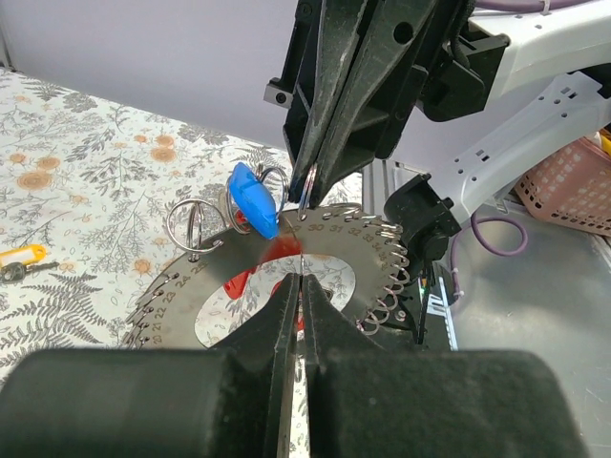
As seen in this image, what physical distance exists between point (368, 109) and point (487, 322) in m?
0.462

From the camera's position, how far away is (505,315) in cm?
55.3

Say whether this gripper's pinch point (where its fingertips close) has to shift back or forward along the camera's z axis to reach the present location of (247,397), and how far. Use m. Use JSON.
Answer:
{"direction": "back", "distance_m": 0.102}

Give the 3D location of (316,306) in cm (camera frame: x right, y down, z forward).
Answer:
(0.3, 2.1, 10.6)

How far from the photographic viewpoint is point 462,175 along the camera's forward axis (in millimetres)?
430

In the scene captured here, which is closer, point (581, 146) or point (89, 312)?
point (89, 312)

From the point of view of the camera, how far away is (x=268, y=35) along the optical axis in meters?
0.641

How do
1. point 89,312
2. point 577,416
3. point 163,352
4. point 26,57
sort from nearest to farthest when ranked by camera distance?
point 163,352 < point 89,312 < point 577,416 < point 26,57

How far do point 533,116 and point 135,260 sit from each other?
0.492 m

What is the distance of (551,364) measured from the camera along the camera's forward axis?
1.674 ft

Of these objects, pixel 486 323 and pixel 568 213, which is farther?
pixel 568 213

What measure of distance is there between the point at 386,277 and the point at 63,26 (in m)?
0.782

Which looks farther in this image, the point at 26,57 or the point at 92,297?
the point at 26,57

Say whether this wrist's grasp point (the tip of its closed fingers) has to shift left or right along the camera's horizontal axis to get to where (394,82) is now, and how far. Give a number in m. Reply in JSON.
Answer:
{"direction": "right", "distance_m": 0.045}

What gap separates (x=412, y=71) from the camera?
0.582 feet

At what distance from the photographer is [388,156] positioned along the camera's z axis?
8.13 inches

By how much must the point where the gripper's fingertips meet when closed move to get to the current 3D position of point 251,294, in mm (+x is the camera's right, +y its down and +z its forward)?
(-66, 57, 316)

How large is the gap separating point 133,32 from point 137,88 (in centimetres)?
10.1

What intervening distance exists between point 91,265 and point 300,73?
0.372 m

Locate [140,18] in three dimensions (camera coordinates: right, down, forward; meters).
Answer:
(-0.291, -0.376, 0.640)

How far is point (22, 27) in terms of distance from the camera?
2.202 feet

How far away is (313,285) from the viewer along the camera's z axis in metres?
0.128

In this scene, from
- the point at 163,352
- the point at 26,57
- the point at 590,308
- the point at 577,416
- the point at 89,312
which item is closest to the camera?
the point at 163,352

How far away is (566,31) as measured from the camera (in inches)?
11.68

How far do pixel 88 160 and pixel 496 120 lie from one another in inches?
28.41

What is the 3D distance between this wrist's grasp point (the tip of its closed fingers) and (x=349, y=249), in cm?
3.2

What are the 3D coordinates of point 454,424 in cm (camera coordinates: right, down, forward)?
(1.2, 1.6, 3.1)
